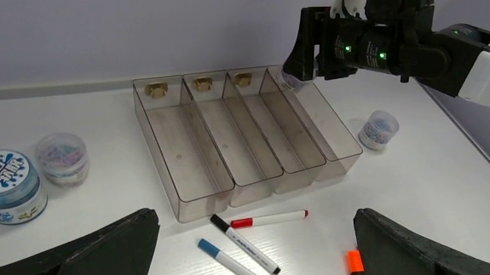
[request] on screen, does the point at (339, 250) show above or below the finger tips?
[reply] In the photo, the point at (339, 250) is below the finger tips.
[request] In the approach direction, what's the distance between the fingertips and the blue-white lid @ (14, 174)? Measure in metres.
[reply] Looks like 0.156 metres.
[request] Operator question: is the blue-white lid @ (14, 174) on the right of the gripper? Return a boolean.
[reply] False
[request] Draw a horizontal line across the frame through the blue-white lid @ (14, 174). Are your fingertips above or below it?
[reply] In the frame, the fingertips are below the blue-white lid @ (14, 174).
